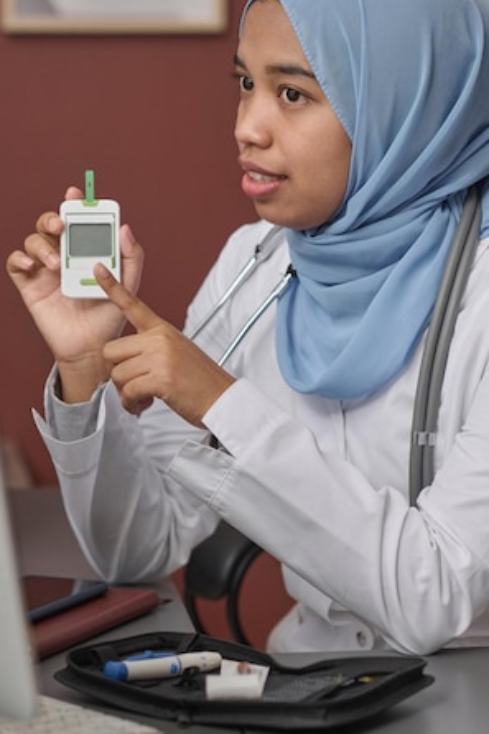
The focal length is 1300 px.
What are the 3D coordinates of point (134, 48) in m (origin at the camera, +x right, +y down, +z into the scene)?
(-0.23, -0.65, 2.64)

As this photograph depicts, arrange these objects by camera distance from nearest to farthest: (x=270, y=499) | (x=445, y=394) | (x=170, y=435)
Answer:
(x=270, y=499)
(x=445, y=394)
(x=170, y=435)

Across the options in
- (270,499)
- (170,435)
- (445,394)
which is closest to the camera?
(270,499)

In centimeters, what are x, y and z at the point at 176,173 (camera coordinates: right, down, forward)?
(-14, -40, 269)

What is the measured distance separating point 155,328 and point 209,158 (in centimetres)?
152

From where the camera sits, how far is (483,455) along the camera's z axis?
1237mm

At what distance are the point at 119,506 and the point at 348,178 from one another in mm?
455

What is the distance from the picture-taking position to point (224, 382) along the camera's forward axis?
119 centimetres

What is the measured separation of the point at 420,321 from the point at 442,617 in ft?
1.19

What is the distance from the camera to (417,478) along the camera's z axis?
1344 mm

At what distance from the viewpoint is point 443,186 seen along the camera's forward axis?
1.50m

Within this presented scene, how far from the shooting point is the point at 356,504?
3.88ft

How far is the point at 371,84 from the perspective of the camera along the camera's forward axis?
1424 millimetres

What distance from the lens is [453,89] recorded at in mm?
1474

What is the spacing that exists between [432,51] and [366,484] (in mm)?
527

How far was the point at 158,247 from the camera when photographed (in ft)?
8.85

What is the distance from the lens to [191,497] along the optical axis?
160cm

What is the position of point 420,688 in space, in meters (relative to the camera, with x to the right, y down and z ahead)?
(0.13, 0.24, 0.97)

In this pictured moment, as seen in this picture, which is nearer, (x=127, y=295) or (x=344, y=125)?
(x=127, y=295)

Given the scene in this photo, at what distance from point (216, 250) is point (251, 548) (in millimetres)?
986

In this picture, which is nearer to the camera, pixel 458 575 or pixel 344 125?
pixel 458 575

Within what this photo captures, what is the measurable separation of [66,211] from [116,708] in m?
0.49
